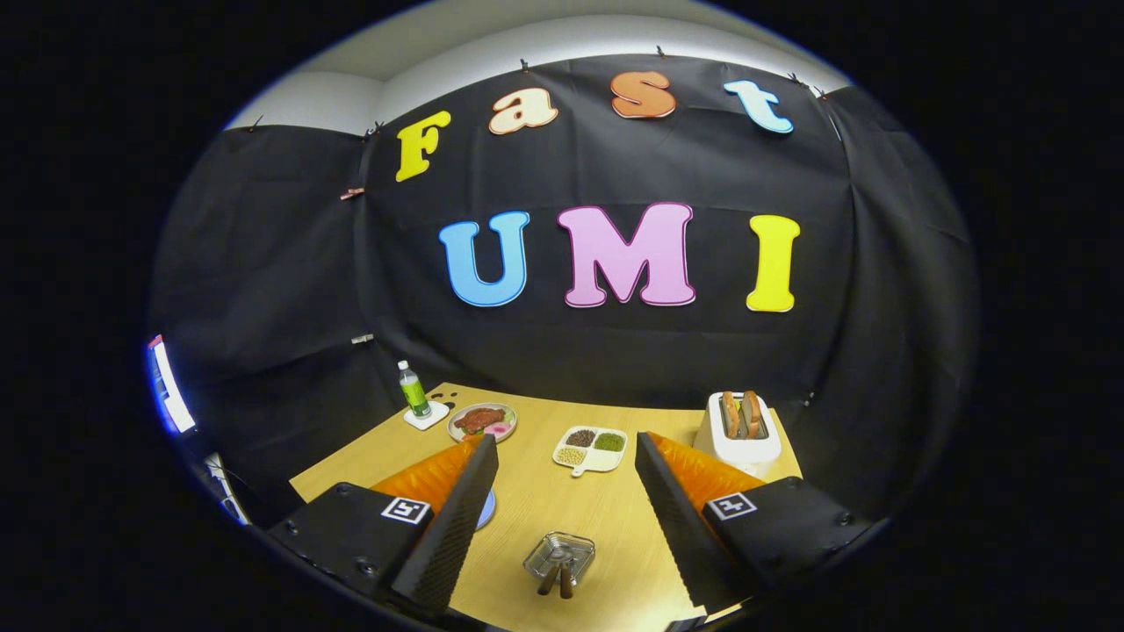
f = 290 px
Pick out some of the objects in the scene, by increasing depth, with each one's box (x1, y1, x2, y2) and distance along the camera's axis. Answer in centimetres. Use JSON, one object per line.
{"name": "white toaster", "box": [693, 392, 782, 478], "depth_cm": 30.9}
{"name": "white divided tray", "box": [552, 426, 628, 478], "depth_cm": 57.0}
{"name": "yellow letter I", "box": [746, 215, 800, 312], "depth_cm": 58.2}
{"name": "pink letter M", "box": [558, 203, 695, 307], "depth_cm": 68.2}
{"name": "green bottle", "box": [398, 361, 431, 419], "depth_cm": 74.5}
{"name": "plate of meat", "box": [447, 403, 516, 442], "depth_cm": 75.4}
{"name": "blue letter U", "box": [438, 211, 530, 307], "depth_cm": 83.0}

